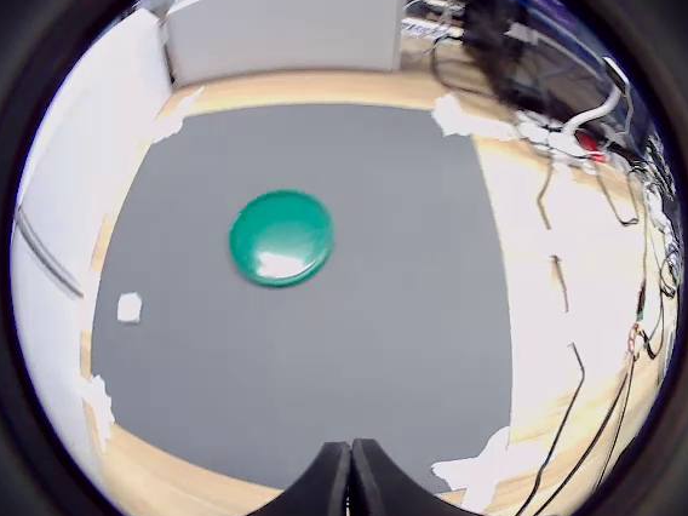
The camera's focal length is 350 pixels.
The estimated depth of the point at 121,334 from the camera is 24 centimetres.
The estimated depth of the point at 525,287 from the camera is 25 centimetres.
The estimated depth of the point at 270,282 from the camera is 26 centimetres.
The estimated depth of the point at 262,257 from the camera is 27 centimetres.
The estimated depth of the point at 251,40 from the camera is 35 centimetres.
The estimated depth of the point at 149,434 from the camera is 20 centimetres.
